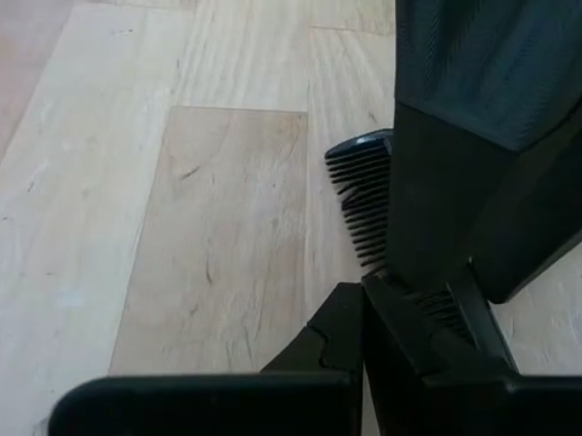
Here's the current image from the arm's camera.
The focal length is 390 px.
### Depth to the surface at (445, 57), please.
72 mm.

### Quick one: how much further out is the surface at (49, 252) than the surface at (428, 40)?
33 mm.

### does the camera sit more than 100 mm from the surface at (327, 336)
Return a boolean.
False

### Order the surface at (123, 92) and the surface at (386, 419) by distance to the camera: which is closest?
The surface at (386, 419).

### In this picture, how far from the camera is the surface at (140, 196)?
113 mm.

